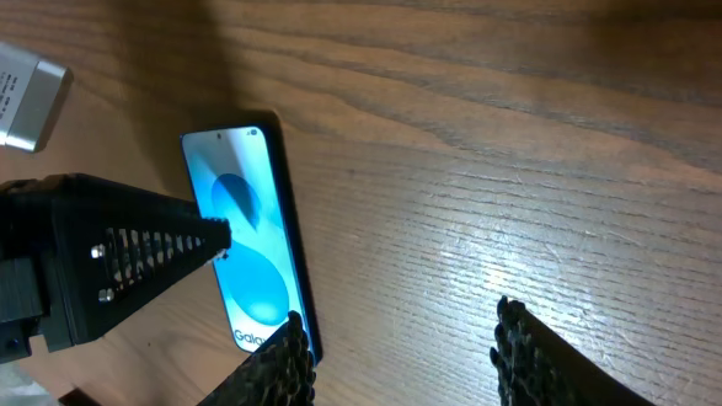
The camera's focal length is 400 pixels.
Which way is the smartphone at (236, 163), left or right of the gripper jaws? Left
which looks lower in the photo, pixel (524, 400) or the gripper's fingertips Pixel (524, 400)
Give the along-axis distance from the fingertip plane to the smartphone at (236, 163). ~14.8 cm
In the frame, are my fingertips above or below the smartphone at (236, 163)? Below
